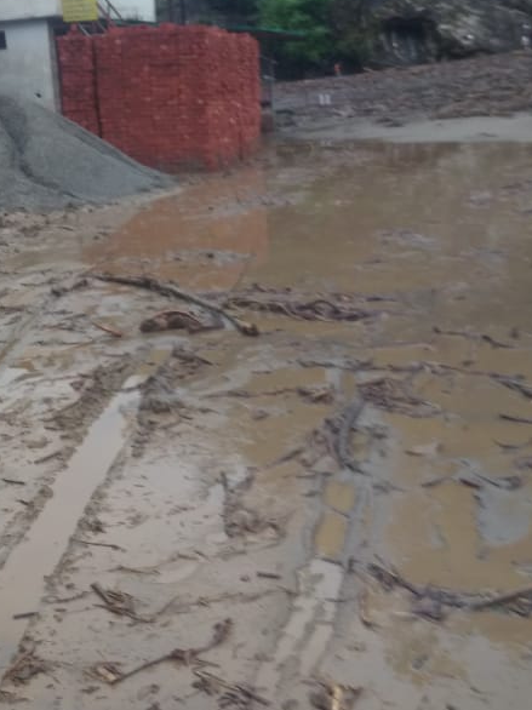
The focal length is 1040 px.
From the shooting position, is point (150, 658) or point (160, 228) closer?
point (150, 658)

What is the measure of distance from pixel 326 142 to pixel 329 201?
7.86 m

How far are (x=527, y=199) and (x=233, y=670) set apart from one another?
10741mm

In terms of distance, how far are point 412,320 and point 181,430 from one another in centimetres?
267

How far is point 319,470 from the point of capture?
5.13 metres

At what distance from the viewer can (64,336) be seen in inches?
300

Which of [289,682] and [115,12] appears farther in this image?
[115,12]

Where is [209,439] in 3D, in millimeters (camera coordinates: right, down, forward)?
(-304, 449, 5581)

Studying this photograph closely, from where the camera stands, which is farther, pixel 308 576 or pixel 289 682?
pixel 308 576

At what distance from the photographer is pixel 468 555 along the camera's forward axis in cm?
427

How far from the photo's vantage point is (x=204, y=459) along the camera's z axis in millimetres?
5308

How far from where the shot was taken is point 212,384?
6475mm

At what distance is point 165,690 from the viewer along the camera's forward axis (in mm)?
3417

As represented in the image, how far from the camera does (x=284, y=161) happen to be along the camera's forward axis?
18813 millimetres

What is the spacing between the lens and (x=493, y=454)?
17.3ft

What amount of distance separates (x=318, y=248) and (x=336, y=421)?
5.21m

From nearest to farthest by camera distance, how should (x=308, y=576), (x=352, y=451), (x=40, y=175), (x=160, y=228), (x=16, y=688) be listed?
(x=16, y=688) → (x=308, y=576) → (x=352, y=451) → (x=160, y=228) → (x=40, y=175)

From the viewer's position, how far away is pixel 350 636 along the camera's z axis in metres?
3.70

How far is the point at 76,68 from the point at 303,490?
13.7m

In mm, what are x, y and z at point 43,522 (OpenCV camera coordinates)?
(-984, 740, 4618)

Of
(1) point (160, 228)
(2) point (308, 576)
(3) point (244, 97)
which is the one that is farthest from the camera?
(3) point (244, 97)

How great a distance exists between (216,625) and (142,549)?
2.32ft

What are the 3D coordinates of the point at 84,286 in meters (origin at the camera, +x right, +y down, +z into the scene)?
(-1.59, -0.60, 9.14)
